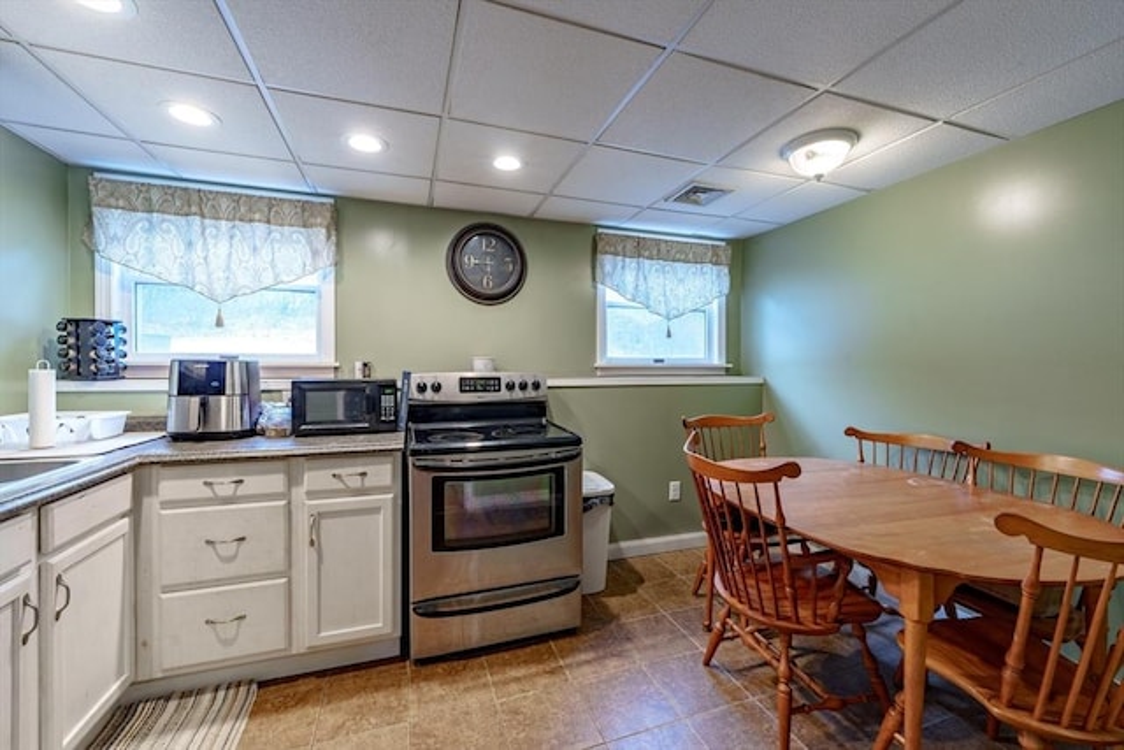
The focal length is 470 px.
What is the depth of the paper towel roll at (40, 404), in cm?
170.9
